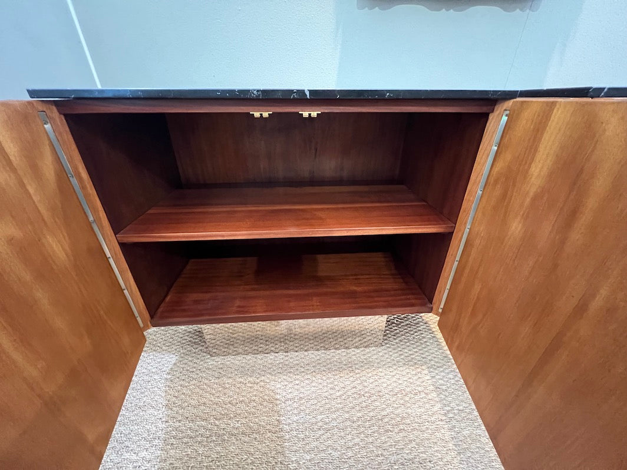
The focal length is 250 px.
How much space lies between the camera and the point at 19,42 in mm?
706

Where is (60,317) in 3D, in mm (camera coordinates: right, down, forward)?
(-460, 150, 452)

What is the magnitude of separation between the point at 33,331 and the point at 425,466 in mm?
827

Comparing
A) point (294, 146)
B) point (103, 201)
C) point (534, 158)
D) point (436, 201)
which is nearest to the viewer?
point (534, 158)

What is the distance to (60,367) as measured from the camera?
446mm

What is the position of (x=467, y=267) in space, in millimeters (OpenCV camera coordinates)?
(369, 78, 595)

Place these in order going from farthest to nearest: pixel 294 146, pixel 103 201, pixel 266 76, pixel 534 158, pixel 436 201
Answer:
pixel 266 76, pixel 294 146, pixel 436 201, pixel 103 201, pixel 534 158

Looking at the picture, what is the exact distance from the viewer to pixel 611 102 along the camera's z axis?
30 centimetres

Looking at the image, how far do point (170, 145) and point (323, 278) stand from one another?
2.14 ft

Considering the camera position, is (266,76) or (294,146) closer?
(294,146)

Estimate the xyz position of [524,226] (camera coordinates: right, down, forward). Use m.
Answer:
(0.37, -0.01, 0.43)

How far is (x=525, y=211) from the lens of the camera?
43cm

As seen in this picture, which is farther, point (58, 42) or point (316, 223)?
point (58, 42)

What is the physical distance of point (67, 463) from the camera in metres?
0.45

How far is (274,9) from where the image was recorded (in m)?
0.85

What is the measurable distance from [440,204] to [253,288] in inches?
23.7

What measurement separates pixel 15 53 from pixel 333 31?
37.8 inches

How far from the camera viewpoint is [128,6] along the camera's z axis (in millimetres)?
819

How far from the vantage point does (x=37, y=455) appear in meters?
0.40

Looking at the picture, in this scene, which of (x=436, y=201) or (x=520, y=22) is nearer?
(x=436, y=201)

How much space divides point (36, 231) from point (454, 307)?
2.91ft

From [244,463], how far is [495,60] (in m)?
1.57

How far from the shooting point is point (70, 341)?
1.54 ft
